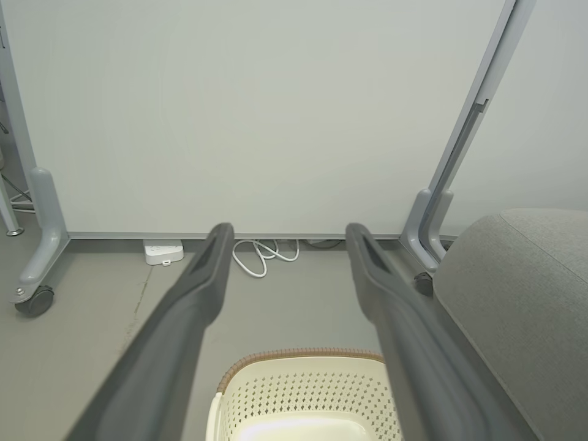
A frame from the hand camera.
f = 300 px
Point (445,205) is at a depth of 897 millimeters.
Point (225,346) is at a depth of 624 millimeters.
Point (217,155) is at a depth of 684 millimeters.
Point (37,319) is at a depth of 606 millimeters.
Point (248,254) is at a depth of 872 millimeters.
